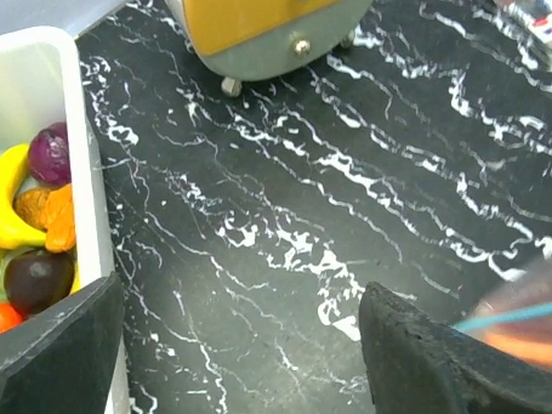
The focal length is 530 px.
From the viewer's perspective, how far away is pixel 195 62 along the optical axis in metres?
0.659

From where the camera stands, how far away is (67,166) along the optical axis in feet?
1.740

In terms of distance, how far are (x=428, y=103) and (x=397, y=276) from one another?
0.707ft

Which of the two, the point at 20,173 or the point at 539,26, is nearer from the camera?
the point at 20,173

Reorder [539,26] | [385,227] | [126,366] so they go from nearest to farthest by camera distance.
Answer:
1. [126,366]
2. [385,227]
3. [539,26]

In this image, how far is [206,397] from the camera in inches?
17.97

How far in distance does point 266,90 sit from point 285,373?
33.1cm

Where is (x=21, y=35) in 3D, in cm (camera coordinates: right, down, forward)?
(-24.3, -16.3, 48.9)

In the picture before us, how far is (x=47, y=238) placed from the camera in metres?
0.465

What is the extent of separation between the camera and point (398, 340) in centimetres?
10.5

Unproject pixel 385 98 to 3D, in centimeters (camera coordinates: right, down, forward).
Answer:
(12.4, -12.3, 61.3)

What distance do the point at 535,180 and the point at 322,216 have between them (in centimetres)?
22.2

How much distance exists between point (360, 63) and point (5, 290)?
46.4cm

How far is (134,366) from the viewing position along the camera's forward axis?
47.3 centimetres

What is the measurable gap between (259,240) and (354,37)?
301mm

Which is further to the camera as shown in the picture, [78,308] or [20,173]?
[20,173]

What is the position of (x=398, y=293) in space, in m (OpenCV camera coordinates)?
(0.114, 0.081, 0.497)

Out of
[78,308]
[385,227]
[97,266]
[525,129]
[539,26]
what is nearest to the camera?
[78,308]

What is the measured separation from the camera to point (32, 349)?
8.8 centimetres

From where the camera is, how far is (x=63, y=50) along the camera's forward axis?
1.560 feet

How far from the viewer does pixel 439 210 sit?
0.538 m

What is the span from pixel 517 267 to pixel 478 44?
0.952 ft
